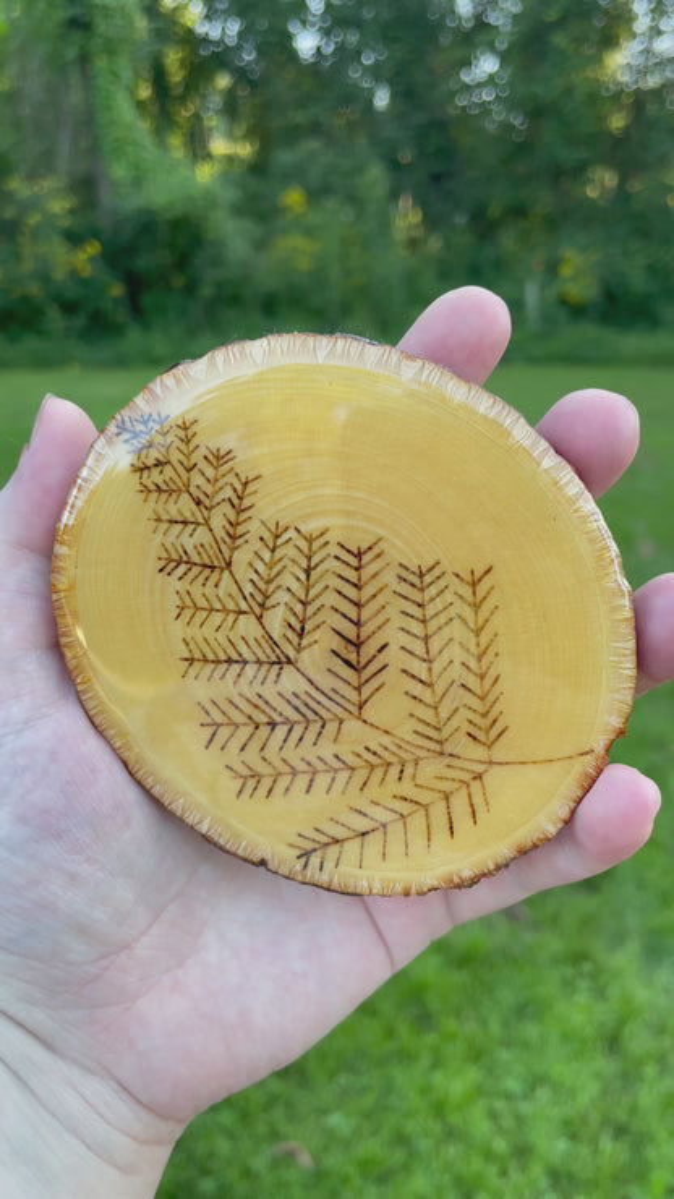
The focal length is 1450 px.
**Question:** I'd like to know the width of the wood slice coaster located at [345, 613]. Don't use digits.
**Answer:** ten centimetres

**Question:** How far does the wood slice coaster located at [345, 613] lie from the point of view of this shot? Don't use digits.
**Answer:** twenty-five centimetres

